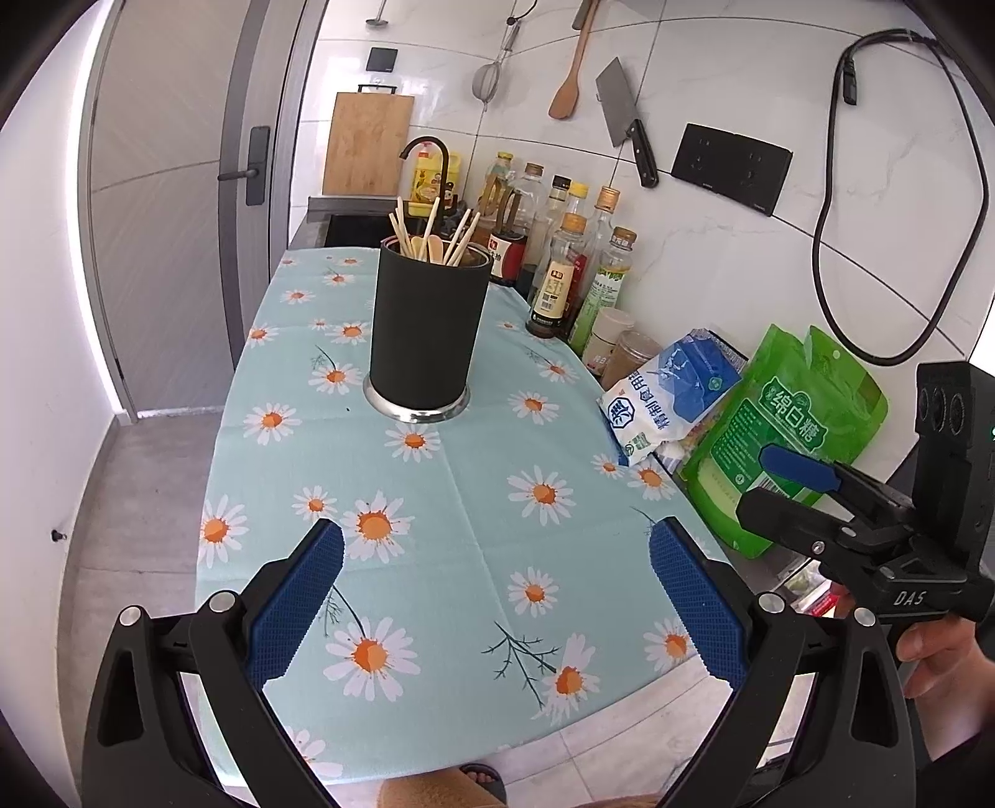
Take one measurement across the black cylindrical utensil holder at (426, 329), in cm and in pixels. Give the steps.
Actual size ~ 10.0 cm
Edges: (373, 324), (476, 336)
Size in the image = sqrt((476 - 373)**2 + (336 - 324)**2) = 104 px
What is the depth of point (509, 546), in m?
0.30
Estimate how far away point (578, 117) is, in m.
0.58
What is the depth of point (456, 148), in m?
1.07
